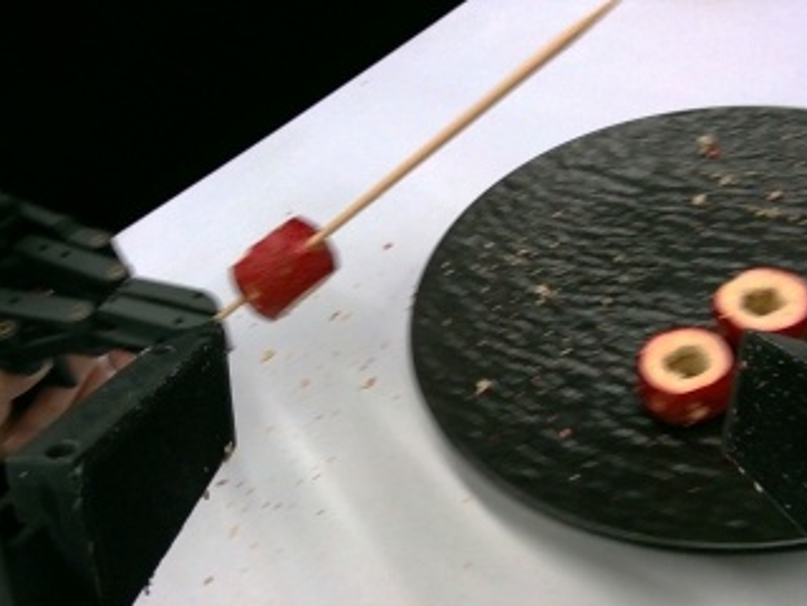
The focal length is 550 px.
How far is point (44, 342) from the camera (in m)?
0.189
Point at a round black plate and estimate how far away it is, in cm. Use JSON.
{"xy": [588, 253], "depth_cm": 24.3}
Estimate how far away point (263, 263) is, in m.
0.160
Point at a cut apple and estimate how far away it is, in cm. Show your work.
Location: (684, 357)
Edges: (685, 329), (685, 425)
Size in pixels = 425 - 329 = 96 px
Actual size ~ 3.1 cm
Depth = focal length * actual size / size in pixels = 550 * 3.1 / 96 = 17.8 cm
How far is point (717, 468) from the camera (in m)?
0.159
